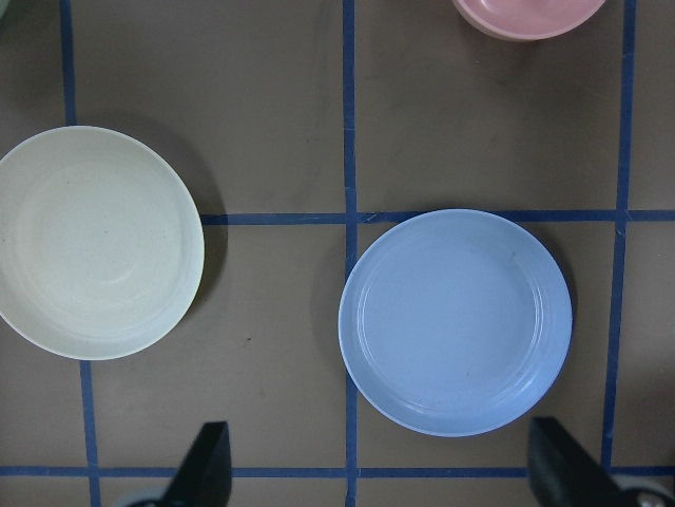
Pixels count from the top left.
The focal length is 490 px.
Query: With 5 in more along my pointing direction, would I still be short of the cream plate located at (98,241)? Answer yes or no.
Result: yes
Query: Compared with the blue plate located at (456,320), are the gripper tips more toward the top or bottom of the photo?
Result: The gripper tips are closer to the bottom edge than the blue plate located at (456,320).
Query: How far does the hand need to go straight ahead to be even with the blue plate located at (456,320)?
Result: Looks like 0.283 m.
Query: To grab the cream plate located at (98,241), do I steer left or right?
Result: Left, judging by the image.
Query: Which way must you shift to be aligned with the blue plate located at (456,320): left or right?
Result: The answer is right.
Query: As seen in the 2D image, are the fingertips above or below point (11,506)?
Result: In the 2D image, the fingertips are above point (11,506).
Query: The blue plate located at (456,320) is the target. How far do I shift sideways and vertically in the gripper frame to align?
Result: Move 0.093 m to the right and 0.029 m down.
